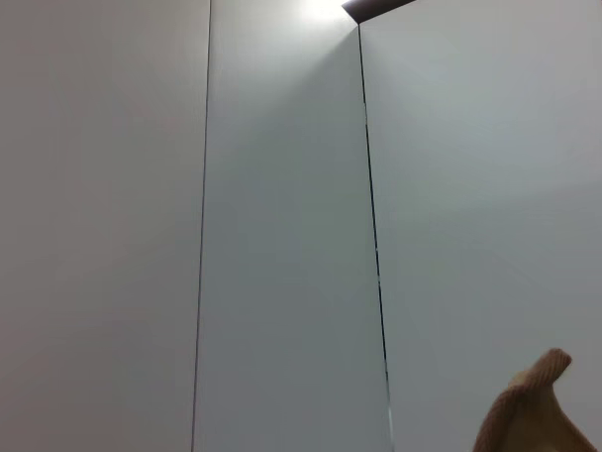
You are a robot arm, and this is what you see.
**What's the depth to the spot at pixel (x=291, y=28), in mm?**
Somewhere near 970 mm.

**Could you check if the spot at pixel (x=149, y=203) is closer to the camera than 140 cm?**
Yes

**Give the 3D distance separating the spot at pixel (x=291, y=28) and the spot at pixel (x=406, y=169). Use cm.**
About 30.8 cm, straight-line.

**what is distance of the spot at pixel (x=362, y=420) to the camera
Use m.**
Depth: 0.864 m.

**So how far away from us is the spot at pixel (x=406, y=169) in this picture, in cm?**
Somewhere near 105.8 cm.

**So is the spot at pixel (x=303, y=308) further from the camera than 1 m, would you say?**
No

